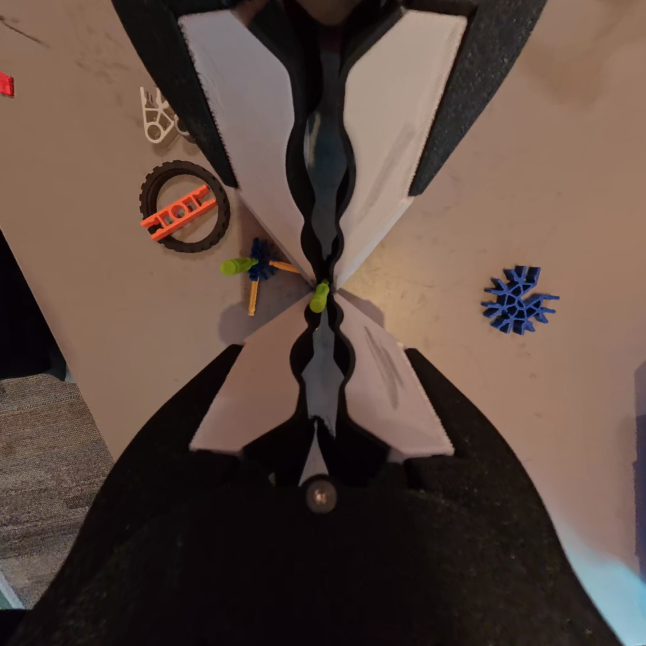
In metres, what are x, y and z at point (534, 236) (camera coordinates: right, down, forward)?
(0.113, -0.046, 0.145)

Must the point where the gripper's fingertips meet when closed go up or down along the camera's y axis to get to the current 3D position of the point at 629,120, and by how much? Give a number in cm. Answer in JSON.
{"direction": "up", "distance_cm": 8.3}

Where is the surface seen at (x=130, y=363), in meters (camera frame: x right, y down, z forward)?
(-0.119, 0.025, 0.167)

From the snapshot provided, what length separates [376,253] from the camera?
0.149 m

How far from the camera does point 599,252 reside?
14.6cm

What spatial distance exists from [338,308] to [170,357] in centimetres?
11.4

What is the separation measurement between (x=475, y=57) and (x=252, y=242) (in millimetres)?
112

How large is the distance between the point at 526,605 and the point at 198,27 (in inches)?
4.92

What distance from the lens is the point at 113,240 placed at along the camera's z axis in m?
0.150

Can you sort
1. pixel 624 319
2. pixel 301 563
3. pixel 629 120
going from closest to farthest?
pixel 301 563, pixel 629 120, pixel 624 319

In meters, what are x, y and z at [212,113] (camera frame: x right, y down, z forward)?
(-0.031, -0.058, 0.076)

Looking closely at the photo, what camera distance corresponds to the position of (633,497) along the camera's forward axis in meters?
0.181

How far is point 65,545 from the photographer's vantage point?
3.748ft

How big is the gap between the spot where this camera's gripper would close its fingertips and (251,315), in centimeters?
4.3

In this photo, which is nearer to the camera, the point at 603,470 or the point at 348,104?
the point at 348,104

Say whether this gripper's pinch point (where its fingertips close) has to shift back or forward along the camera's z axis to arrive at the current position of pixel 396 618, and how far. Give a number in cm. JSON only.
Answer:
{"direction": "back", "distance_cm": 11.4}

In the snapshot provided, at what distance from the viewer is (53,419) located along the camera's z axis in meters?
0.998

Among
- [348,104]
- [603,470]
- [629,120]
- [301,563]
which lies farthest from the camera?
[603,470]

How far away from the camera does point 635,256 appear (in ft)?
0.478

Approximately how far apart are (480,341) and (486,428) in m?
0.105

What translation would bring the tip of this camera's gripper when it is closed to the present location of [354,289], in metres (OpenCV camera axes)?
(0.018, -0.004, 0.002)

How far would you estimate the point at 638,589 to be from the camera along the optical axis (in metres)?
0.199

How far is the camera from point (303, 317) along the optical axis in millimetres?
111

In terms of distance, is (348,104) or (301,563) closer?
(301,563)

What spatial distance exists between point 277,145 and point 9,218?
0.172m

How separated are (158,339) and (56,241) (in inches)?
2.95
